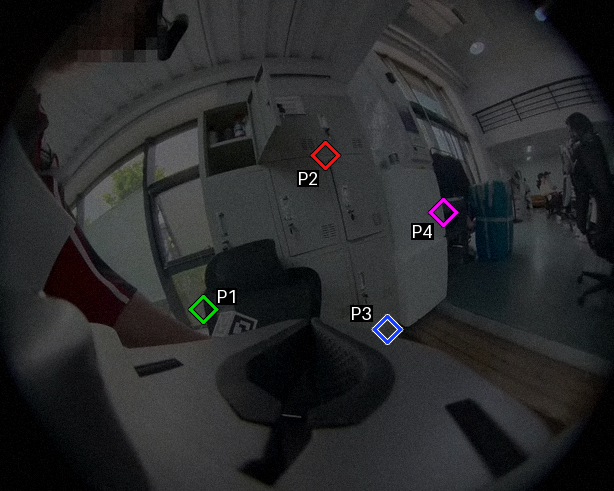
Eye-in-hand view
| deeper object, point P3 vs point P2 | Point P3. |
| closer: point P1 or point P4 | Point P4. |
